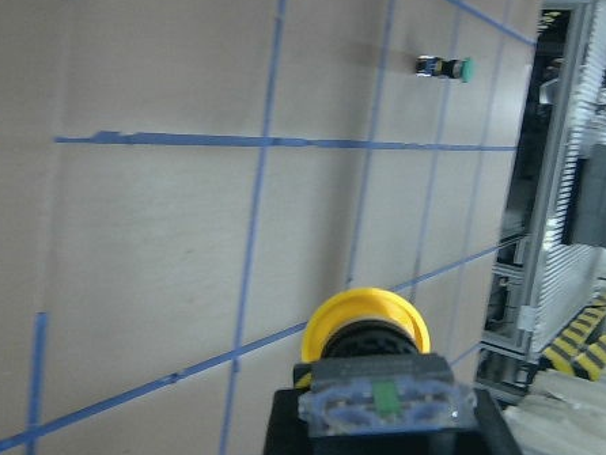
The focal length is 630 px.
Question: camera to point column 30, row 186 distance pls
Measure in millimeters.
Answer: 475 mm

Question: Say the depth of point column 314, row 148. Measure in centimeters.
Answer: 77.1 cm

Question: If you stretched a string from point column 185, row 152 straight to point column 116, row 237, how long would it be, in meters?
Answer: 0.103 m

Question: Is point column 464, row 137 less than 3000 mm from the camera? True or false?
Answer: true

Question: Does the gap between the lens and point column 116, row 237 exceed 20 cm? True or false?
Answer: true

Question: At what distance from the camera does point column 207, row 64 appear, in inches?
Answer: 23.4 in

